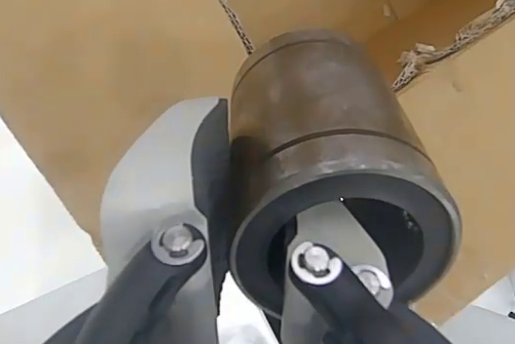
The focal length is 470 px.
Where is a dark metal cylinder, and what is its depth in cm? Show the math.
Position in the image: (318, 130)
Endpoints: (235, 177), (427, 158)
Apparent size = √((427 - 235)² + (177 - 158)²) = 193 px
True size ≈ 4.4 cm
Depth = focal length × true size / apparent size = 470 × 4.4 / 193 = 10.7 cm
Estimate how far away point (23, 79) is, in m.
0.20
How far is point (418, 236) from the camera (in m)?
0.11
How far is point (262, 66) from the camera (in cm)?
14.0
